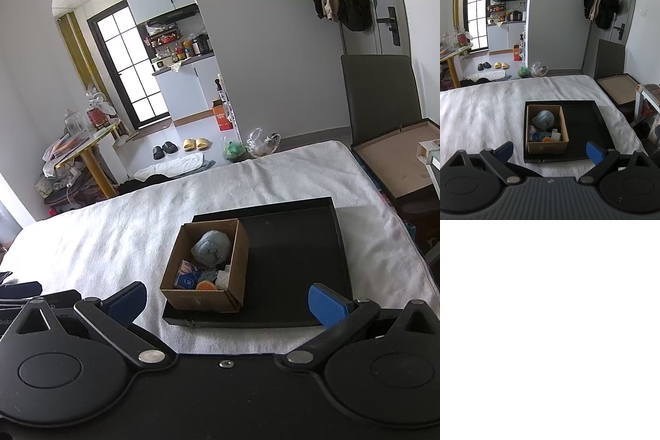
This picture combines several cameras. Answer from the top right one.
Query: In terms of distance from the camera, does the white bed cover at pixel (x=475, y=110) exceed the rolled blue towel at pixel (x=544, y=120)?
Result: yes
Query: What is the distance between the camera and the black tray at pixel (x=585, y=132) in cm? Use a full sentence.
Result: In camera coordinates, the black tray at pixel (x=585, y=132) has a depth of 58.2 centimetres.
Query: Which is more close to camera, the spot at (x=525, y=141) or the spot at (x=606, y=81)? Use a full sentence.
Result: Between the spot at (x=525, y=141) and the spot at (x=606, y=81), the one more in the foreground is the spot at (x=525, y=141).
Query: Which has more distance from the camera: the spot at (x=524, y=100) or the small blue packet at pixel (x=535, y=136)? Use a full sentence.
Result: As for the small blue packet at pixel (x=535, y=136) and the spot at (x=524, y=100), the farther away is the spot at (x=524, y=100).
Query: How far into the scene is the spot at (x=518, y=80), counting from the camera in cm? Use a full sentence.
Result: The z-distance from the camera to the spot at (x=518, y=80) is 89.1 centimetres.
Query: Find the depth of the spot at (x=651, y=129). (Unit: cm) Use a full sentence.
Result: The camera is separated from the spot at (x=651, y=129) by 70.3 centimetres.
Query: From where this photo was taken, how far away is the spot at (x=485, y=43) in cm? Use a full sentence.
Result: From the lens, the spot at (x=485, y=43) is about 260.3 centimetres away.
